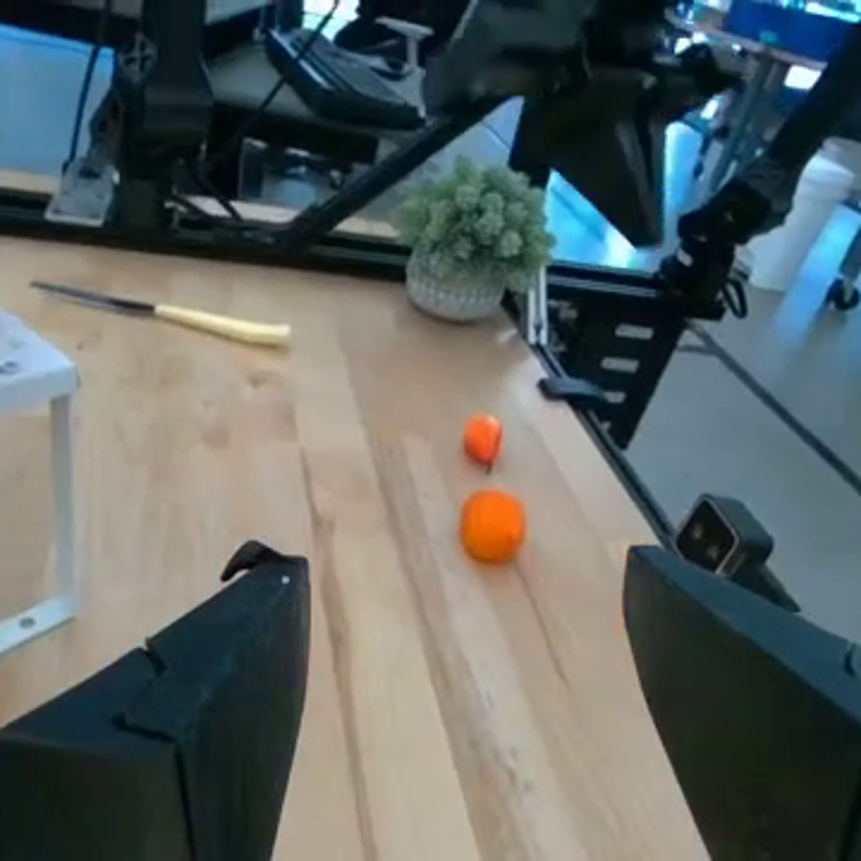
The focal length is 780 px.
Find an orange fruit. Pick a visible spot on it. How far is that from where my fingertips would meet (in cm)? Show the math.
Where the fingertips would meet: at (465, 573), depth ≈ 11.0 cm
Orange fruit: at (491, 510), depth ≈ 45.3 cm
Forward = object depth − fingertip depth = 45.3 − 11.0 = 34.3 cm
Right of the fingertips ≈ 4.7 cm
Down from the fingertips ≈ 2.3 cm
Total distance = √(forward² + right² + down²) = √(34.3² + 4.7² + 2.3²) = 34.7 cm
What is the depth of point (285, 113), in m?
1.054
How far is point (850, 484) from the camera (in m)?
2.437
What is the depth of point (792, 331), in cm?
347.2
